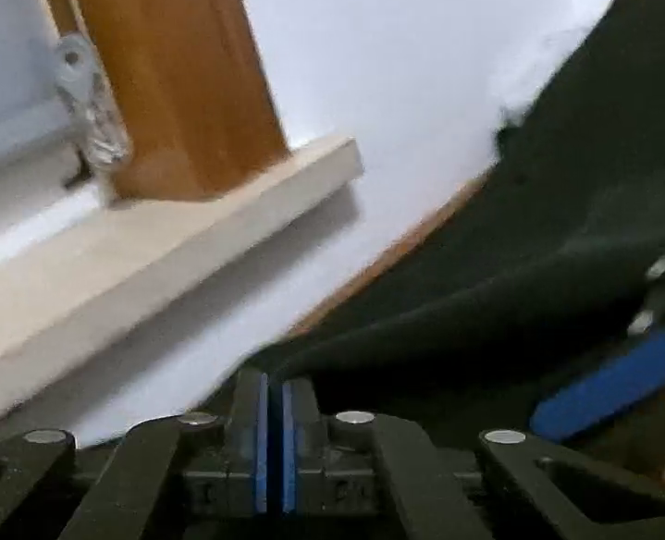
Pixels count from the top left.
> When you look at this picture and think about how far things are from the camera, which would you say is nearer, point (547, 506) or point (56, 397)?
Point (547, 506)
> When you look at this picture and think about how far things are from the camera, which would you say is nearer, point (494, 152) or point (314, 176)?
Point (314, 176)
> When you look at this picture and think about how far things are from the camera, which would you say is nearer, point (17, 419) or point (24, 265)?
Point (17, 419)
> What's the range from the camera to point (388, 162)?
Roughly 56.6 centimetres
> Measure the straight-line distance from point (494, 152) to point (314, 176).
Roughly 30.7 centimetres
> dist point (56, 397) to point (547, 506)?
Roughly 34.0 centimetres
